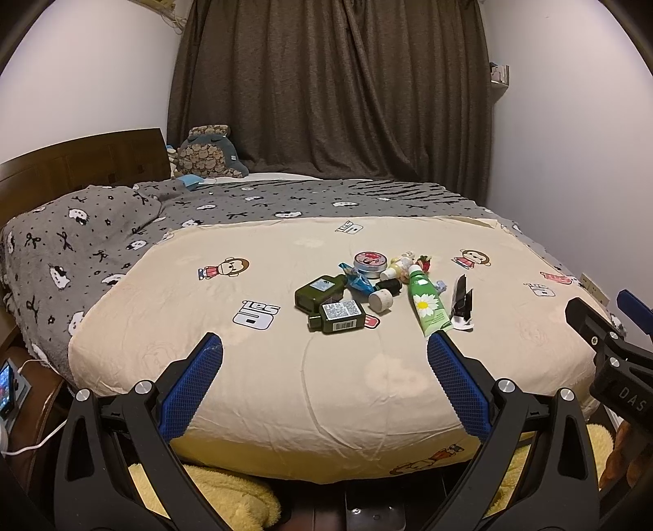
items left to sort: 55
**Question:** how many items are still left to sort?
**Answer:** 55 items

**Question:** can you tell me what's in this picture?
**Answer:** a bedroom with a cream cartoon-print sheet over a grey patterned bed, a pile of small items like bottles and a green tube on top, and black grippers with blue pads in front.

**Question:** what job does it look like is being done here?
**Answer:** picking up small items off a bed

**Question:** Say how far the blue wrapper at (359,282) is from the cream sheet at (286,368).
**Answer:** approx 187 millimeters

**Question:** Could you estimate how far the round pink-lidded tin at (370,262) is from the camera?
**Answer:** 492 millimeters.

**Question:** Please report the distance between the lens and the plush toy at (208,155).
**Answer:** It's 1534 millimeters away.

